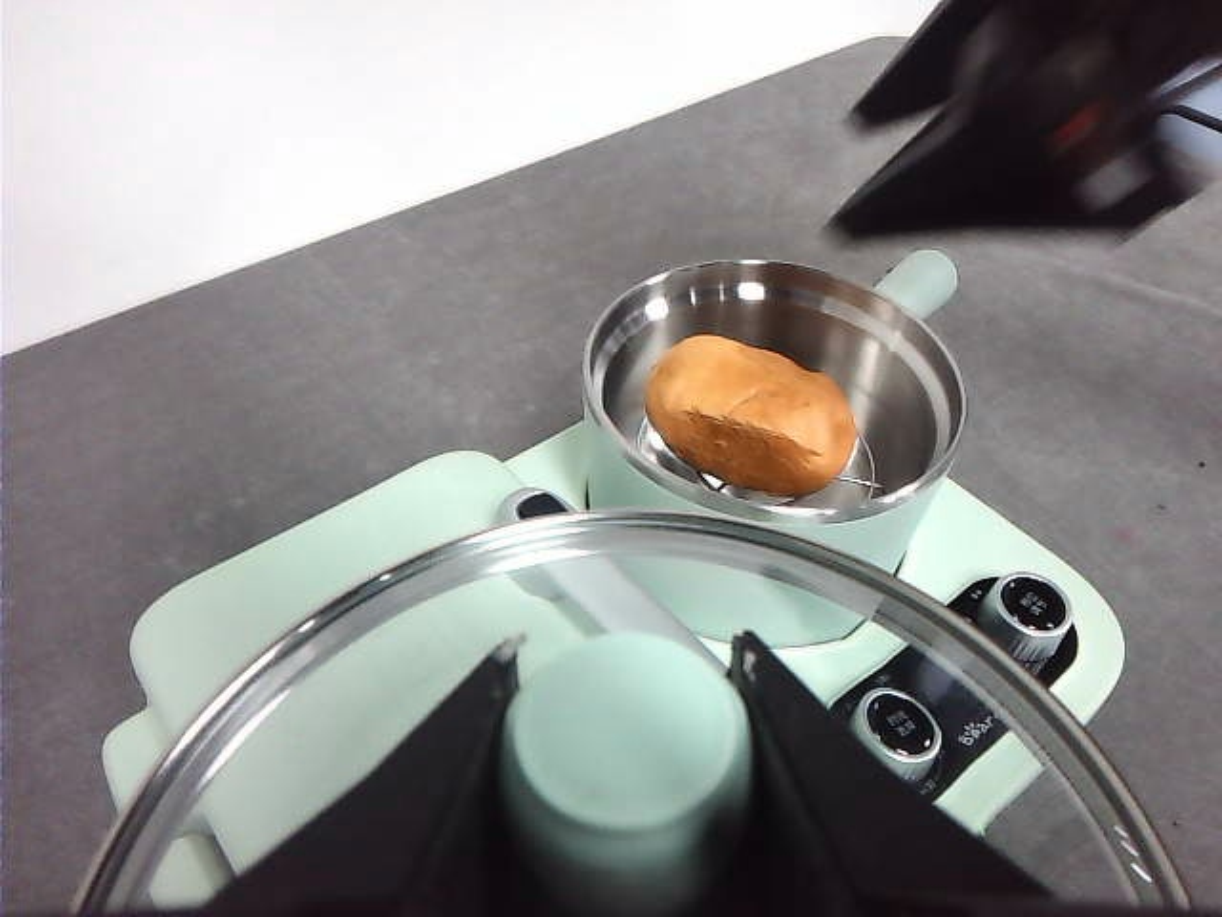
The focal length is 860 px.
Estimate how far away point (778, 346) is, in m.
0.42
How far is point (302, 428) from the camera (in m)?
0.52
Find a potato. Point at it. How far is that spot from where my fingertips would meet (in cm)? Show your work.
Where the fingertips would meet: pixel (632, 668), depth ≈ 12.3 cm
Potato: pixel (749, 413), depth ≈ 35.0 cm
Ahead = object depth − fingertip depth = 35.0 − 12.3 = 22.7 cm
Right of the fingertips ≈ 4.9 cm
Down from the fingertips ≈ -4.8 cm
Straight-line distance = √(ahead² + right² + down²) = √(22.7² + 4.9² + (-4.8)²) = 23.7 cm
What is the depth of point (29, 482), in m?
0.49
